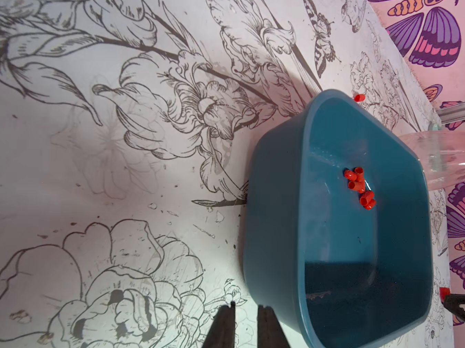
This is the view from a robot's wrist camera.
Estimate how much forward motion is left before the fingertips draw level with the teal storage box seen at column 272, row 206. around 2.6 inches
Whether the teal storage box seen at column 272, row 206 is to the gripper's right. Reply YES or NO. YES
